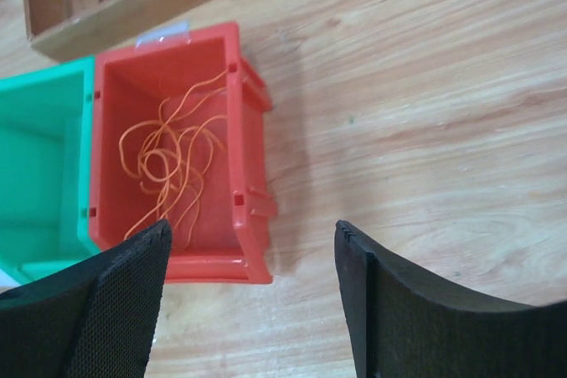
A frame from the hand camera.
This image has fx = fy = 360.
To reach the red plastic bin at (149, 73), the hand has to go left.
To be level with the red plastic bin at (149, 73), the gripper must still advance 6.8in.
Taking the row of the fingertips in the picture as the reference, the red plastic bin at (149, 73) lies above it.
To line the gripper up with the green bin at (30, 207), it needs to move 8.5in left.
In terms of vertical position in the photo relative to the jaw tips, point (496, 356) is further down.
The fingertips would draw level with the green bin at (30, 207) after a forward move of 4.6in.
